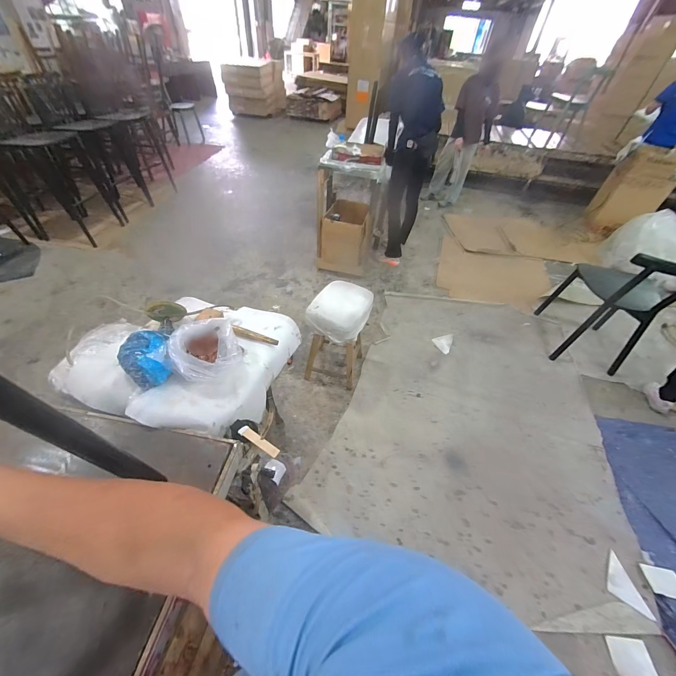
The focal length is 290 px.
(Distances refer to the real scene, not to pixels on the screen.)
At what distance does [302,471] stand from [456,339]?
4.355 ft

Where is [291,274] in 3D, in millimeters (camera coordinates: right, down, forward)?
(-382, -529, 2436)

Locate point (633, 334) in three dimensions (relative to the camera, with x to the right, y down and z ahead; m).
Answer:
(1.720, -0.021, 1.713)

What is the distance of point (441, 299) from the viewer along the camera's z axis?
222.9 centimetres

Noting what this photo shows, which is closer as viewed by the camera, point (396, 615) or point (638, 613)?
point (396, 615)

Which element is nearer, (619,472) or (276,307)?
(619,472)

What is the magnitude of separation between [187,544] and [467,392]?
179.1cm

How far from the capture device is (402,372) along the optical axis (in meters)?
1.95

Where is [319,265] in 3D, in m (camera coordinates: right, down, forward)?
(-0.159, -0.616, 2.498)

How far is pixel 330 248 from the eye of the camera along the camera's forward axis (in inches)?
91.12

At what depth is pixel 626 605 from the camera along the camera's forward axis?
110.8cm

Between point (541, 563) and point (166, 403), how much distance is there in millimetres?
1534

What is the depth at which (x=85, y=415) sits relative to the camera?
755 millimetres

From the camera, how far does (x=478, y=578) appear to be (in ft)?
3.73

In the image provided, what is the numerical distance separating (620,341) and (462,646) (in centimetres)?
233.9

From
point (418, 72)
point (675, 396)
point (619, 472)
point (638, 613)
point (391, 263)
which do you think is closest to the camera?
point (638, 613)

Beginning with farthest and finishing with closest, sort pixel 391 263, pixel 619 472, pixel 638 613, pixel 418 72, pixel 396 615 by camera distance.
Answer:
1. pixel 391 263
2. pixel 418 72
3. pixel 619 472
4. pixel 638 613
5. pixel 396 615

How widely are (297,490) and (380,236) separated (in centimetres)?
226.6

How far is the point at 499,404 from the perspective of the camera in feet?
5.54

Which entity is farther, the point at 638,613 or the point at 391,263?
the point at 391,263

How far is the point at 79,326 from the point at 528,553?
266.2cm

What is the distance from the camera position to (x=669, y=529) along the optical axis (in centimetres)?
129.7

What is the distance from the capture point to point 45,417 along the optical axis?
41.4cm
